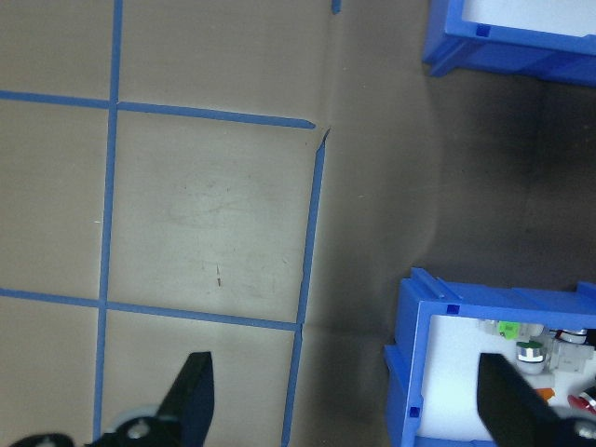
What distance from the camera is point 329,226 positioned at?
491mm

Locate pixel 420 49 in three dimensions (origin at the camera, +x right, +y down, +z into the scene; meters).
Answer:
(0.127, -0.186, 0.460)

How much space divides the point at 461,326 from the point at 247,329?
24.3 cm

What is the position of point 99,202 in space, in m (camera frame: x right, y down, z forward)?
(-0.236, -0.025, 0.501)

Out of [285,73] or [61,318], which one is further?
[61,318]

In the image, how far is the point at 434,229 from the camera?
48.6 centimetres

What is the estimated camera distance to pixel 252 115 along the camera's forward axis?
0.48m

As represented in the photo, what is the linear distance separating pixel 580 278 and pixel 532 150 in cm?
15.6

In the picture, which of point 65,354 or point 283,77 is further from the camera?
point 65,354

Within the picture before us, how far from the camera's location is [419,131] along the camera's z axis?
47.2 centimetres

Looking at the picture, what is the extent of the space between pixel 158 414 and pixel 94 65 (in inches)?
18.78

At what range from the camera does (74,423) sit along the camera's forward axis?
540 mm

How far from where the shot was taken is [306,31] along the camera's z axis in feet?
1.52

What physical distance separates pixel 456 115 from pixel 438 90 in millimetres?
33

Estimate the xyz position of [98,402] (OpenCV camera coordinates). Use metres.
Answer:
(-0.253, 0.222, 0.535)

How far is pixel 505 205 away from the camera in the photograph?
0.48 metres

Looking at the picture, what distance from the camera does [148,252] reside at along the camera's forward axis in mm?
506

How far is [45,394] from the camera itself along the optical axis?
53.7 cm

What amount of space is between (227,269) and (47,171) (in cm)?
23.8

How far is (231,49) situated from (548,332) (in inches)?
17.77

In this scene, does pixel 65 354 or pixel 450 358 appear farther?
pixel 65 354
